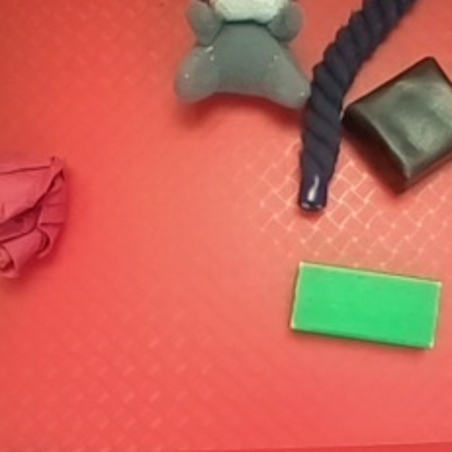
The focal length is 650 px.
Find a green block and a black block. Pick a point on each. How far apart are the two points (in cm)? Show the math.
Green block: at (364, 308), depth ≈ 30.5 cm
Black block: at (413, 122), depth ≈ 30.5 cm
Difference across the image ≈ 9.1 cm
Depth difference = 30.5 − 30.5 = 0.0 cm
Distance = √(difference across the image² + depth difference²) = √(9.1² + 0.0²) = 9.1 cm
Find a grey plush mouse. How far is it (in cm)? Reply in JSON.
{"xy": [245, 30], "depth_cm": 29.8}
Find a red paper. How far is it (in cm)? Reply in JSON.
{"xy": [12, 208], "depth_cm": 27.5}
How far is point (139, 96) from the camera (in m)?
0.320
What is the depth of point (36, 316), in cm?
30.8
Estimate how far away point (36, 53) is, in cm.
32.1
